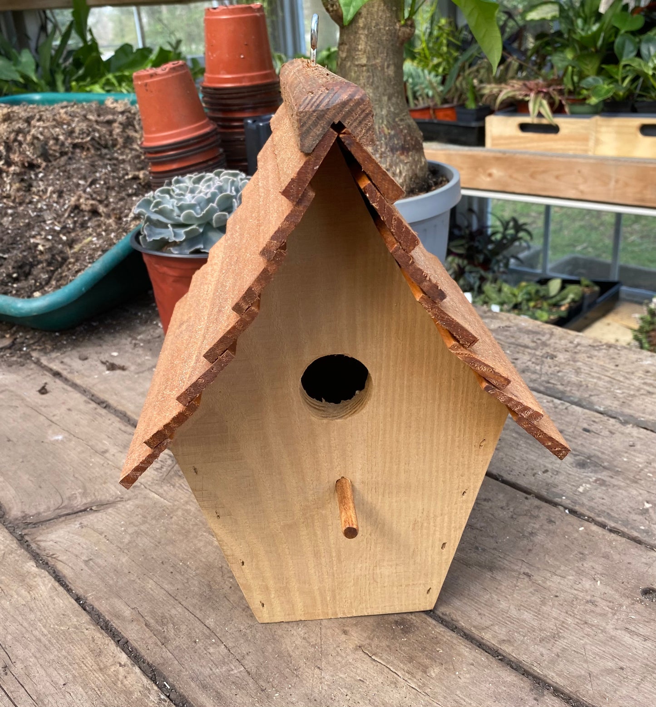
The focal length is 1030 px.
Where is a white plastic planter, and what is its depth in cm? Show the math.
Position in the image: (433, 211)
Opposite edges: (424, 247), (445, 165)
Span in pixels = √((445 − 424)² + (247 − 165)²) = 85 px
True span ≈ 6.9 cm
Distance from the camera = focal length × true span ÷ span in pixels = 1030 × 6.9 ÷ 85 = 83.6 cm
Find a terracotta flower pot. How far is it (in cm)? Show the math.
Position in the image: (169, 276)
Opposite edges: (137, 231), (165, 333)
Span in pixels = √((165 − 137)² + (333 − 231)²) = 106 px
True span ≈ 8.5 cm
Distance from the camera = focal length × true span ÷ span in pixels = 1030 × 8.5 ÷ 106 = 82.6 cm
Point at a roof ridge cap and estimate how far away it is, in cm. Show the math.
Position in the image: (323, 104)
Opposite edges: (280, 76), (375, 136)
Span in pixels = √((375 − 280)² + (136 − 76)²) = 112 px
True span ≈ 5.2 cm
Distance from the camera = focal length × true span ÷ span in pixels = 1030 × 5.2 ÷ 112 = 47.8 cm
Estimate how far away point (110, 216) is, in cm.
98.9
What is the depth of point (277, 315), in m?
0.53
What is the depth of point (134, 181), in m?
1.03
